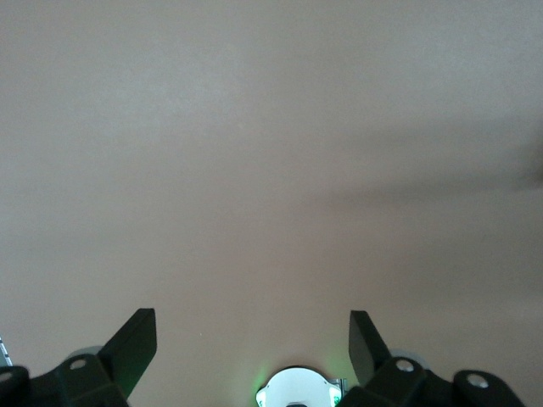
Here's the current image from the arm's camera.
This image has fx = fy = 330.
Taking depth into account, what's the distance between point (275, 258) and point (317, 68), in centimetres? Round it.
35 centimetres.
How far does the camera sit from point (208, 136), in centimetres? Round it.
58 centimetres.
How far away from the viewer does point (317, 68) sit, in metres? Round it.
0.55 metres.
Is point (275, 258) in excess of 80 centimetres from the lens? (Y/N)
N.
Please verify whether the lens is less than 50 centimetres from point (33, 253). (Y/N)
N.
